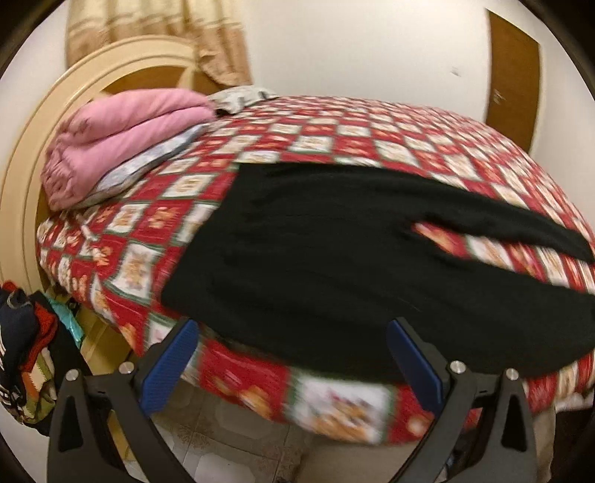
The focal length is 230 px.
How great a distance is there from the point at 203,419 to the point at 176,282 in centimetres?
67.6

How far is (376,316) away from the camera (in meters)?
0.171

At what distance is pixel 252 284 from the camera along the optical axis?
202mm

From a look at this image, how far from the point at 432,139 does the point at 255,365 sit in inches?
27.86

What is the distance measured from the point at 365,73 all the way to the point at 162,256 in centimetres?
239.7

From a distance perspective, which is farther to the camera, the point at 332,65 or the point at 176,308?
the point at 332,65

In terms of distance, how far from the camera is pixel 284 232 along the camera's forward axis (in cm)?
23.7

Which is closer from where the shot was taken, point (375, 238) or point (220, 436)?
point (375, 238)

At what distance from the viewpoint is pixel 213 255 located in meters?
0.229

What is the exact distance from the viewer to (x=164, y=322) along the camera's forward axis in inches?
7.69

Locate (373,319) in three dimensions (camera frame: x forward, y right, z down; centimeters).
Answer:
(17.0, 6.7, 5.3)

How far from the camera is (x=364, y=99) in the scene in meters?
1.077

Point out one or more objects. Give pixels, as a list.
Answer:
- headboard (23, 178)

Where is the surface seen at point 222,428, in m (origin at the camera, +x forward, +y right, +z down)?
(0.562, -0.225, 0.580)

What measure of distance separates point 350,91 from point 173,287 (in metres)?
2.392

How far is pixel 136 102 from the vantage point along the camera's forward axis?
383 millimetres

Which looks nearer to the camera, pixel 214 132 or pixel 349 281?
pixel 349 281

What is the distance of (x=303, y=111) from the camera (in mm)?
759
